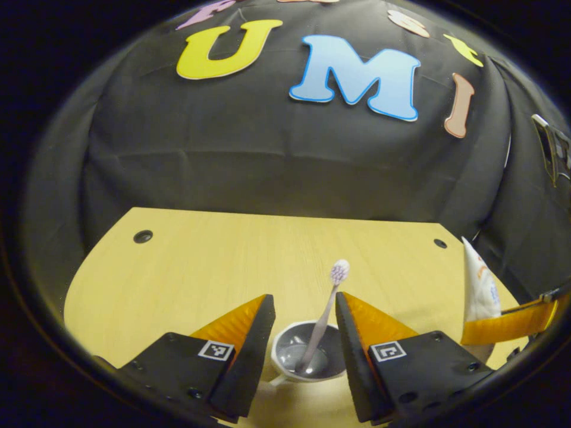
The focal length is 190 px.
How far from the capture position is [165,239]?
42.2cm

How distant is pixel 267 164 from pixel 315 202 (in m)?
0.201

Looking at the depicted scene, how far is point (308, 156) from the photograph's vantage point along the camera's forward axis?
1.693ft

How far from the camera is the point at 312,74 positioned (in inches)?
15.33

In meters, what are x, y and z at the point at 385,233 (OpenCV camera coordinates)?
(0.323, 0.072, 0.548)

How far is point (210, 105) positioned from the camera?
17.25 inches

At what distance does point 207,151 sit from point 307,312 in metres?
0.547

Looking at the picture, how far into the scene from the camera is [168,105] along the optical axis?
41.7 cm

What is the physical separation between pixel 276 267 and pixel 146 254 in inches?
12.80

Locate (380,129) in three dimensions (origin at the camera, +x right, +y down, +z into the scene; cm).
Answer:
(27.3, -28.5, 45.3)

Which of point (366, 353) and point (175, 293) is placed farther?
point (175, 293)

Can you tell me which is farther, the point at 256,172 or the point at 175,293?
the point at 256,172

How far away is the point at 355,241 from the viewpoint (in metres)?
0.499

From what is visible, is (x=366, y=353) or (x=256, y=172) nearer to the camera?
(x=366, y=353)

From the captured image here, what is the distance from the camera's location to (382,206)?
585 millimetres

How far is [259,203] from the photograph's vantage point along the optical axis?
594mm

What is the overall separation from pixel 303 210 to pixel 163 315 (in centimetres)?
50.9
